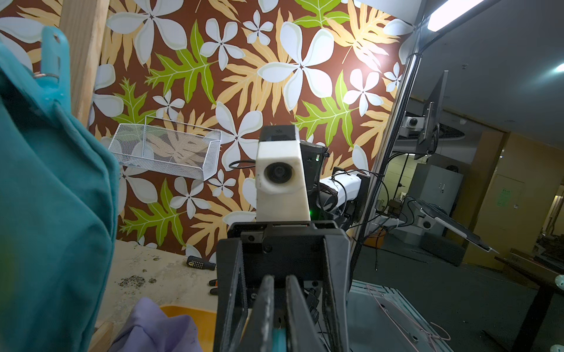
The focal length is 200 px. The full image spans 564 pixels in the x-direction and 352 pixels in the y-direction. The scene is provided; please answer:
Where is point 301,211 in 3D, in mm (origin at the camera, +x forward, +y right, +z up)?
(175, 18, -31)

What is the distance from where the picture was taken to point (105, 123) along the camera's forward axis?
67.0 cm

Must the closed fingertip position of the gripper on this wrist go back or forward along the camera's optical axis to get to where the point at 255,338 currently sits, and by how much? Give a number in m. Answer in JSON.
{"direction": "back", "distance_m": 0.035}

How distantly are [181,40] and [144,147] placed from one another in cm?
35.4

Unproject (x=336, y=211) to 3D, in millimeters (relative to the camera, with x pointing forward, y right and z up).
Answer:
(310, 87, -56)

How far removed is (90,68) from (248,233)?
333 mm

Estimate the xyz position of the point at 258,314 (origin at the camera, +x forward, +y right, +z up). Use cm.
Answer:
(6.9, -0.8, -4.6)

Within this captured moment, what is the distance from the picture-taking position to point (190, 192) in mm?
714

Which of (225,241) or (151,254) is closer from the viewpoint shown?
(225,241)

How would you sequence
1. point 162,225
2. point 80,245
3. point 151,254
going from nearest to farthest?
point 80,245, point 151,254, point 162,225

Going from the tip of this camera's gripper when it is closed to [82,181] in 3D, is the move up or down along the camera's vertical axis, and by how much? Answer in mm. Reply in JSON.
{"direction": "up", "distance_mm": 46}

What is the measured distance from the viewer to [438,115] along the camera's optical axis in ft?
1.872

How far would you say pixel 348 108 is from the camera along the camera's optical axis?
0.704 m

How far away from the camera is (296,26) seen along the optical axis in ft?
2.151

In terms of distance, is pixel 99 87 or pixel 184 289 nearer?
pixel 184 289

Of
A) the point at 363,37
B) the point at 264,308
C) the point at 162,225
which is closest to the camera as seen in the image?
the point at 264,308

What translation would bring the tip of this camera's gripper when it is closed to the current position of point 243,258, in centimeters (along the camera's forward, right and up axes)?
(7.6, -3.2, -1.8)

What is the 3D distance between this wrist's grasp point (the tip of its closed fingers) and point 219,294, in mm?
57

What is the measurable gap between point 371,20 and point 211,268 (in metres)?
0.944

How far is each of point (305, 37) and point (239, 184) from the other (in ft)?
1.718

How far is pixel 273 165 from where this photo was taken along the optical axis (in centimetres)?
13.6

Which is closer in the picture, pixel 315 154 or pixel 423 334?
pixel 315 154

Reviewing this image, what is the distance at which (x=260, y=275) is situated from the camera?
173mm

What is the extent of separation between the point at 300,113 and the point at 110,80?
2.099ft

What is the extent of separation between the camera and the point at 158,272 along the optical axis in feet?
1.879

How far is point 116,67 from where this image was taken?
64.9 cm

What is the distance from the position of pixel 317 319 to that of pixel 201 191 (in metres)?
0.610
